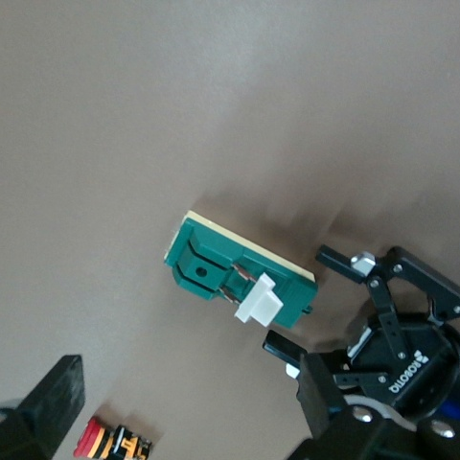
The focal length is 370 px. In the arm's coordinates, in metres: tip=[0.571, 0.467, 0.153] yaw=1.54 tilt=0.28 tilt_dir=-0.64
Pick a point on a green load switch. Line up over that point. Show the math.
Green load switch: pixel (215, 263)
Where the gripper would land: (224, 261)
Error right in the image ~ -0.008 m
Error up in the image ~ -0.002 m
Image right, in the arm's axes = (cos(yaw), sin(yaw)) = (cos(1.54), sin(1.54)) = (0.031, 1.000)
Image up, in the arm's axes = (-sin(yaw), cos(yaw)) = (-1.000, 0.031)
Move = error right * image right + error up * image up = -0.008 * (0.031, 1.000) + (-0.002) * (-1.000, 0.031) = (0.002, -0.008) m
Target = tip + move = (0.571, 0.467) + (0.002, -0.008) = (0.573, 0.459) m
Distance to move = sqrt(0.002**2 + (-0.008)**2) = 0.008 m
Lined up already (within 0.02 m)? 0.008 < 0.02, so yes
